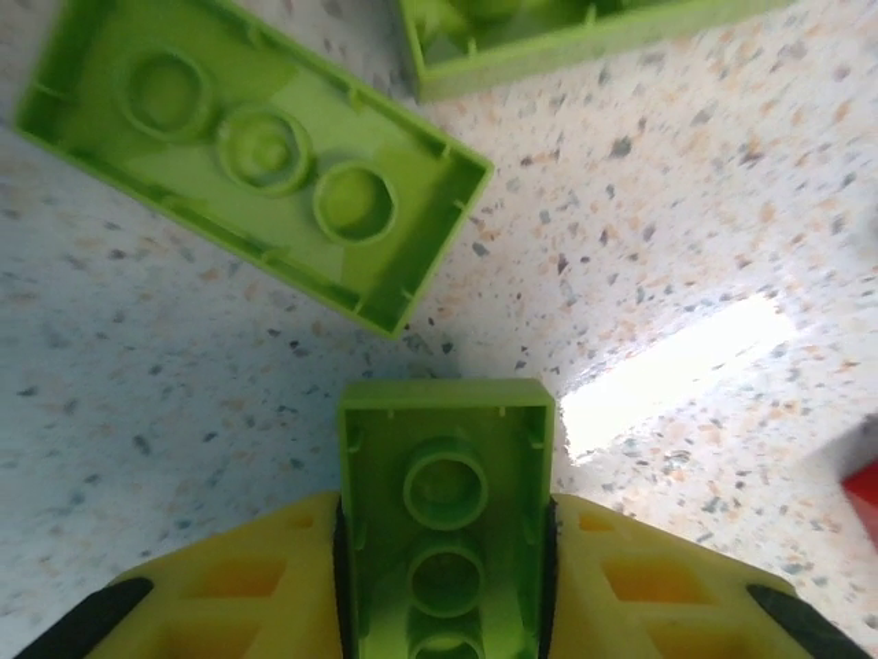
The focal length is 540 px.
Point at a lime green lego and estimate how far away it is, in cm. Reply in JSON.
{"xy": [184, 102], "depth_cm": 8.0}
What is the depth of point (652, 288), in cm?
10.1
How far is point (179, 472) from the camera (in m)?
0.10
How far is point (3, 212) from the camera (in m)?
0.09
